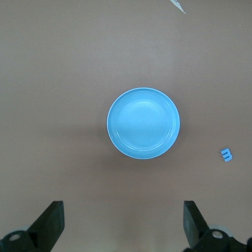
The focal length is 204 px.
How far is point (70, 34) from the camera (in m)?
0.527
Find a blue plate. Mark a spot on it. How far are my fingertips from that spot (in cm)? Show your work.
Where the fingertips would meet: at (124, 205), depth ≈ 16.4 cm
Blue plate: at (143, 123), depth ≈ 57.0 cm
Forward = object depth − fingertip depth = 57.0 − 16.4 = 40.6 cm
Right of the fingertips ≈ 2.8 cm
Down from the fingertips ≈ -7.5 cm
Distance = √(forward² + right² + down²) = √(40.6² + 2.8² + (-7.5)²) = 41.4 cm
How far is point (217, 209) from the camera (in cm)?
62.9
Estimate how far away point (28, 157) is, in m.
0.591
